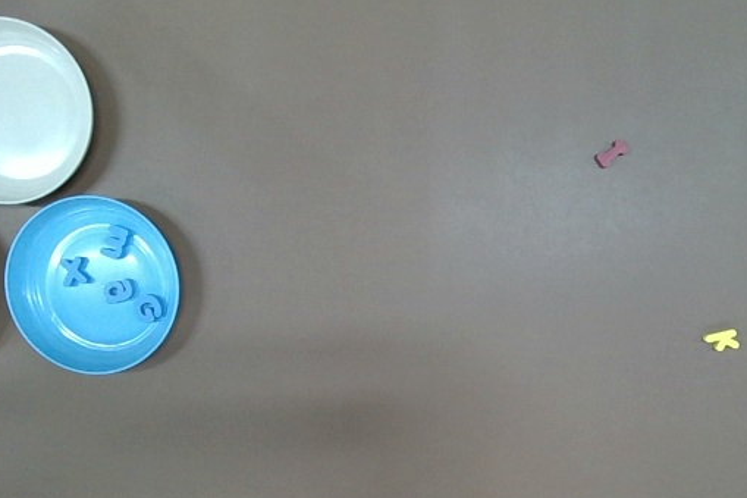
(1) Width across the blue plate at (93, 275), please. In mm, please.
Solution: Just about 199 millimetres.
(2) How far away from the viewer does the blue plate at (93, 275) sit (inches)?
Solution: It's roughly 25.4 inches from the lens.
